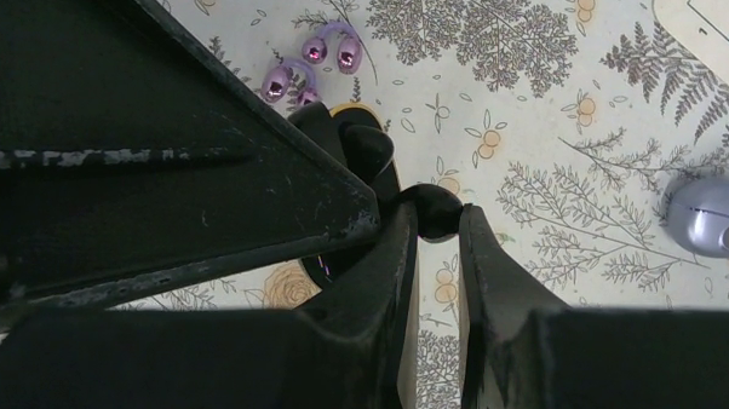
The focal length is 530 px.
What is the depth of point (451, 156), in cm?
29.1
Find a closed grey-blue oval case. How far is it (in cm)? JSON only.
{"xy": [717, 215], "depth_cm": 30.3}
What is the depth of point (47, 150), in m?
0.083
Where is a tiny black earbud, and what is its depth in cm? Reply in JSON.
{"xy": [435, 206], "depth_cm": 14.8}
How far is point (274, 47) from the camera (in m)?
0.265
